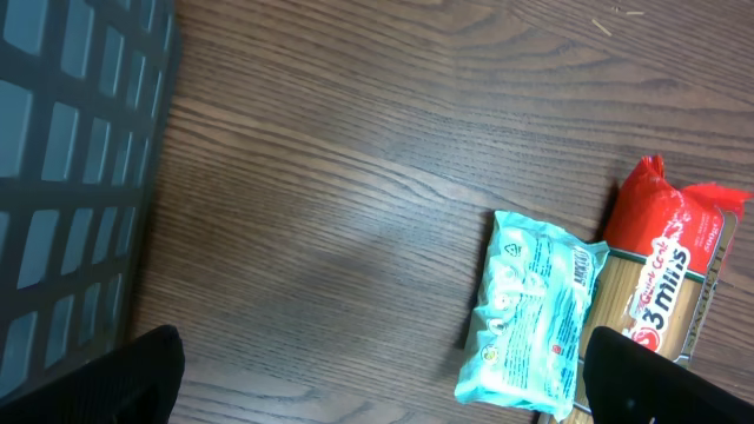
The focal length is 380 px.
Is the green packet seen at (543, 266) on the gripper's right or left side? right
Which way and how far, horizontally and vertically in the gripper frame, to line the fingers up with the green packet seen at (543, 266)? right: 10.9 centimeters, down: 6.9 centimeters
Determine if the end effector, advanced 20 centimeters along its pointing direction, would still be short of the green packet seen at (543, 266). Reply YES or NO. NO
